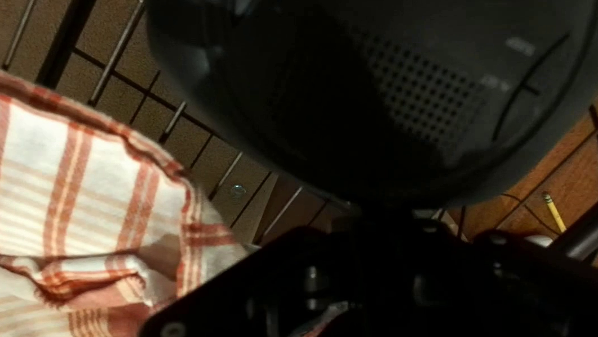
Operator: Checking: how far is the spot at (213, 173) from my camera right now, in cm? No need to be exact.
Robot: around 52 cm
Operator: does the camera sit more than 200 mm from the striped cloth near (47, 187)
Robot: no
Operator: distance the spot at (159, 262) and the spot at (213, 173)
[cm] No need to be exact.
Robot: around 35 cm
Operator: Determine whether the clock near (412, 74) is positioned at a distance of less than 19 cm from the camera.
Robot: yes
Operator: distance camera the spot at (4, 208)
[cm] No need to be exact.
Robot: around 16 cm
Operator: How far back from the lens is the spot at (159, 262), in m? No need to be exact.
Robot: around 0.17 m
